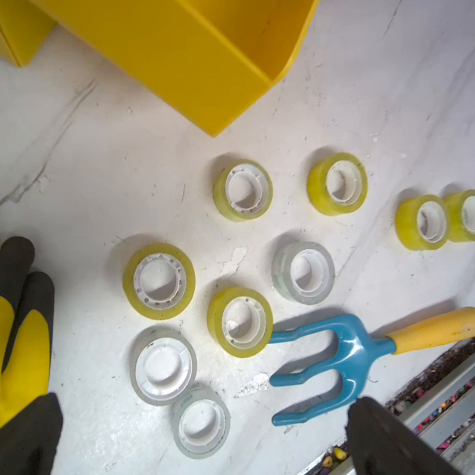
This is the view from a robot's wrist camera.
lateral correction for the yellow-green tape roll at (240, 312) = right
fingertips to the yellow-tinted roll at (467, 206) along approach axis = 0.221 m
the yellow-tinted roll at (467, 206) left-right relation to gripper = right
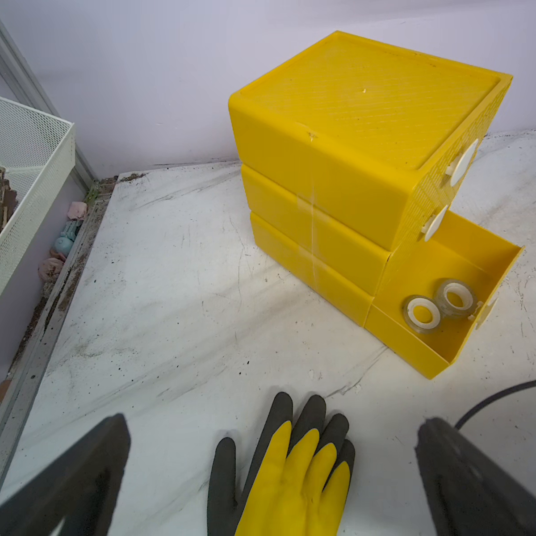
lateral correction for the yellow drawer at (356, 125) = right
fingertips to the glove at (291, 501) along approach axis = 0.093 m
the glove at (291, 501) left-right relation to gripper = right
